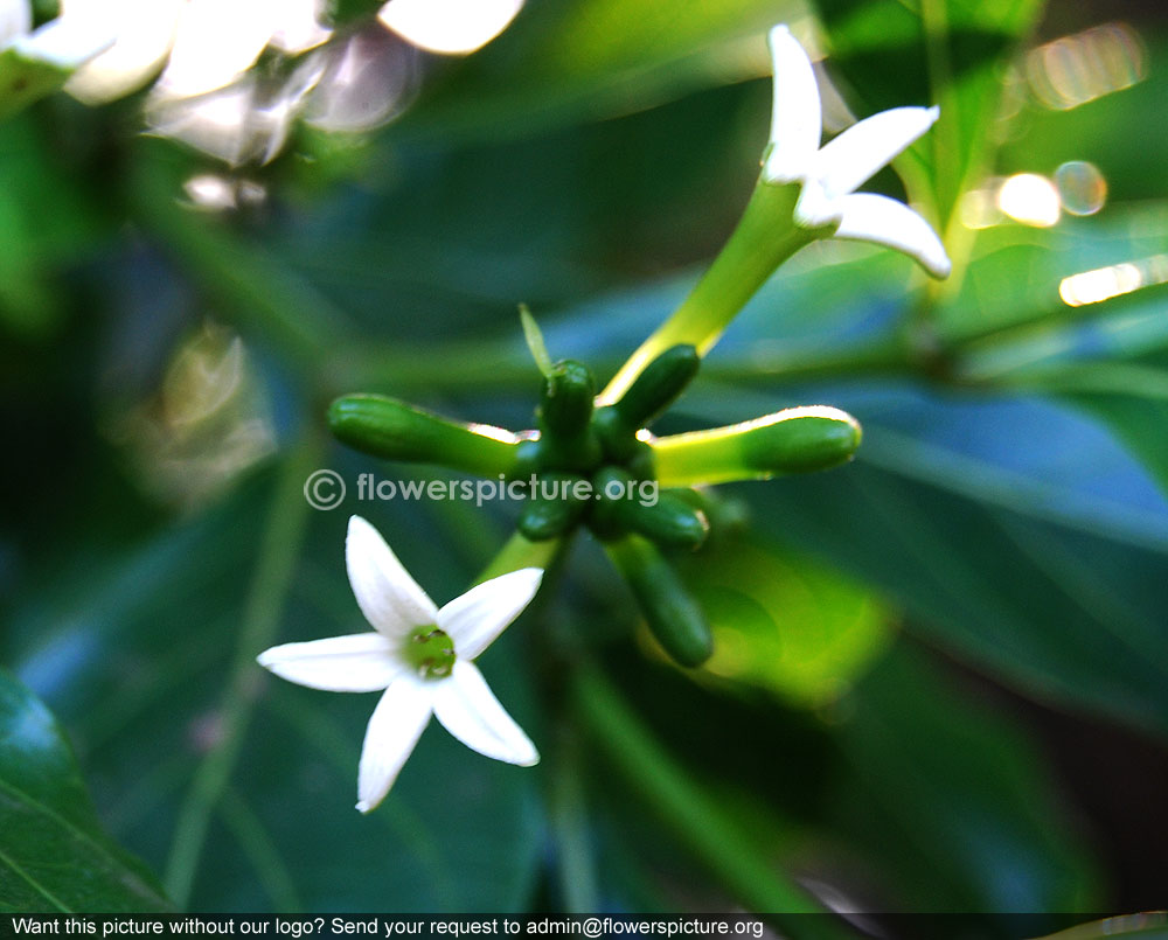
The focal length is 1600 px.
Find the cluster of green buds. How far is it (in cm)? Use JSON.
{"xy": [610, 471], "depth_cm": 9.2}
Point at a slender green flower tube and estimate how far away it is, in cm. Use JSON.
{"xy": [798, 207], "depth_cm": 8.7}
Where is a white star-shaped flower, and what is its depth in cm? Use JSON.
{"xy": [415, 661], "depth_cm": 8.6}
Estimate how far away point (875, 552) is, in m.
0.13
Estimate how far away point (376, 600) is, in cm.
8.2
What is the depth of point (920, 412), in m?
0.14
